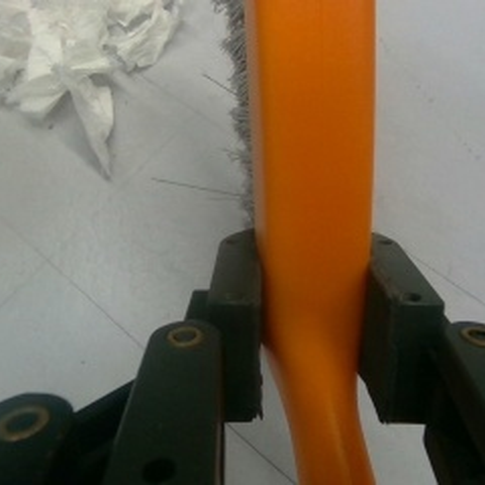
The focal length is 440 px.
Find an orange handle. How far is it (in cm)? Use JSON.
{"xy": [310, 35], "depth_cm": 7.7}
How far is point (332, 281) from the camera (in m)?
0.09
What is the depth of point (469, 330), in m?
0.07
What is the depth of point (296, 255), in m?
0.09
